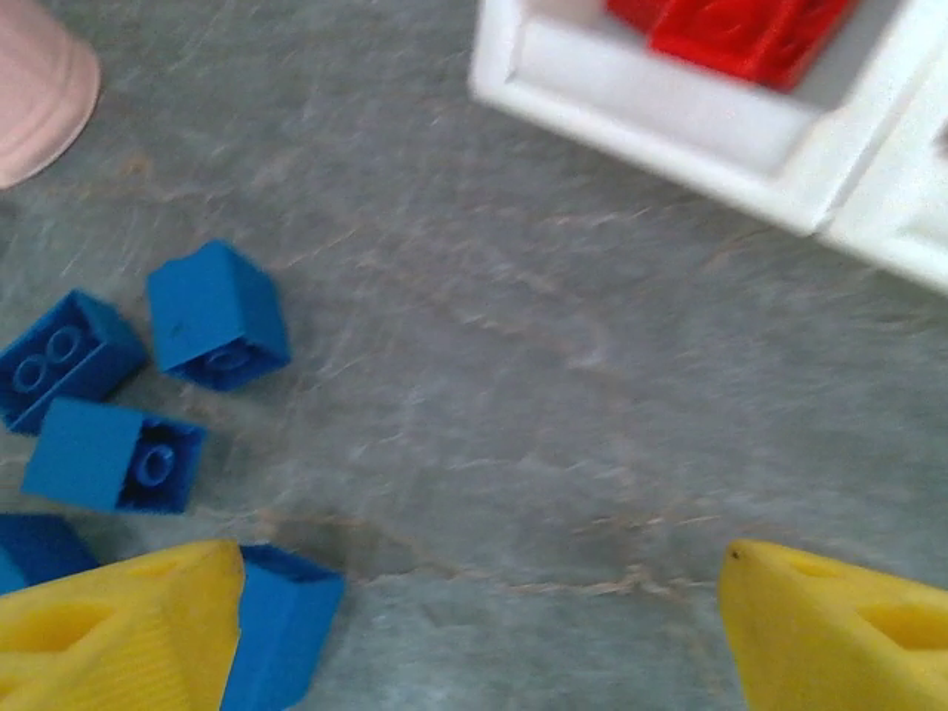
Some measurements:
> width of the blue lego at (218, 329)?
~0.042 m
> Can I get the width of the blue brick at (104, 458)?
~0.032 m
